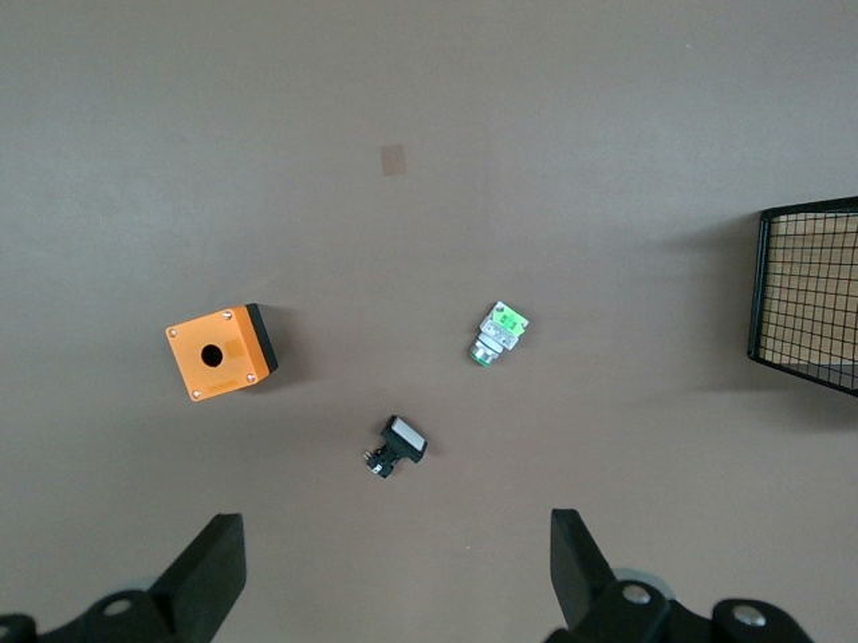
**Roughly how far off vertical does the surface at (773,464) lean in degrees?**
90°

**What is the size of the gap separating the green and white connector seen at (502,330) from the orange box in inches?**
8 inches

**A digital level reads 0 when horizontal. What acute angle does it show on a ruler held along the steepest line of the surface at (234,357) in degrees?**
1°

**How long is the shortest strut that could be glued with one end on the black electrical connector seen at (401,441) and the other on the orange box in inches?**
5 inches

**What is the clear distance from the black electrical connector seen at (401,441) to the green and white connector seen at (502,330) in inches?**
4 inches

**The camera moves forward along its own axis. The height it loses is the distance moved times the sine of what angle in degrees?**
82°

